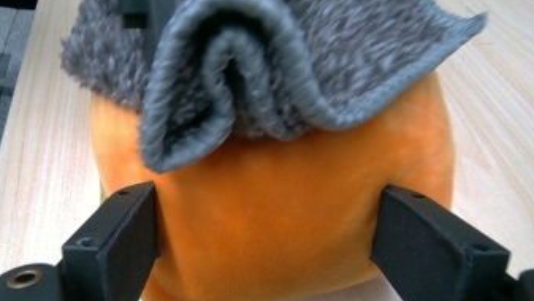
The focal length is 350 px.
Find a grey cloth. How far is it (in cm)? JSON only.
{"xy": [284, 62], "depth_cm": 6.6}
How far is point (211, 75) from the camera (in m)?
0.07
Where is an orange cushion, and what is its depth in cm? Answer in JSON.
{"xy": [267, 208], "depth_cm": 9.8}
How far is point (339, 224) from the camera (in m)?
0.09
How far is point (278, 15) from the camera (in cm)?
6.1
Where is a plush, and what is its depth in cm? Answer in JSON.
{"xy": [249, 106], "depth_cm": 7.2}
